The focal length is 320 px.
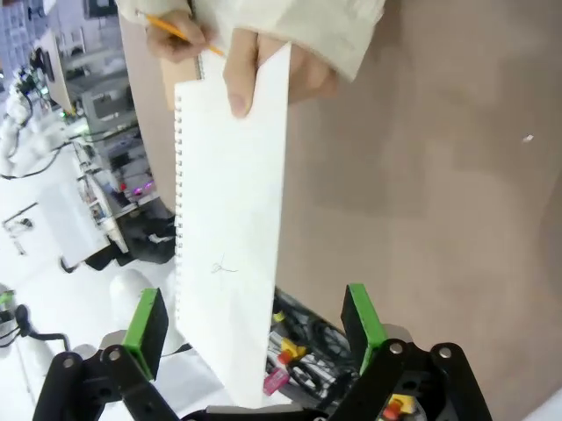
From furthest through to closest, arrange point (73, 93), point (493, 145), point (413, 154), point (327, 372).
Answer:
point (73, 93) > point (327, 372) > point (413, 154) > point (493, 145)

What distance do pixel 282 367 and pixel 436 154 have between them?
100.6cm

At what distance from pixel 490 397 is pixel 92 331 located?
9.730 feet

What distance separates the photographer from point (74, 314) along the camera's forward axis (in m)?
2.354

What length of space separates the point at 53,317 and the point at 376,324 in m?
3.083

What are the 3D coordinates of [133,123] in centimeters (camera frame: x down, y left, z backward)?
(-69.4, 109.5, -210.4)

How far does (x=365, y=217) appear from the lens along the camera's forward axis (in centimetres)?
34.6

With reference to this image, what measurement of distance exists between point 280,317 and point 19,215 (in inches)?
92.72

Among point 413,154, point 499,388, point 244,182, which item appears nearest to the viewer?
point 244,182

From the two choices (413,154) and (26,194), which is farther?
(26,194)

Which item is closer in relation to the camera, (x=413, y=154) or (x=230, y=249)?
(x=230, y=249)

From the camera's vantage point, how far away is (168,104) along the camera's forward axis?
0.554 m

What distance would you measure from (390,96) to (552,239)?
7.50 inches

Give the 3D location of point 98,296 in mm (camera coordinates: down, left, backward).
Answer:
(739, 1721, -2597)

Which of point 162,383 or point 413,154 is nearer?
point 413,154

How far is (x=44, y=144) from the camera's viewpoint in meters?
1.726

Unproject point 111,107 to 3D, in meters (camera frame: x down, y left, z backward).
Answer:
(-0.777, 1.198, -1.937)

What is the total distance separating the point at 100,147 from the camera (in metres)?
1.973

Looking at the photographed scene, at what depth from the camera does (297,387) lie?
3.371 ft

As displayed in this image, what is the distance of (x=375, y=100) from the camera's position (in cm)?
26.9

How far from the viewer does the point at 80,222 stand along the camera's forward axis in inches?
80.05

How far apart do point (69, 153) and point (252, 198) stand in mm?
2516

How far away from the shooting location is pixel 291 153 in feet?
1.268
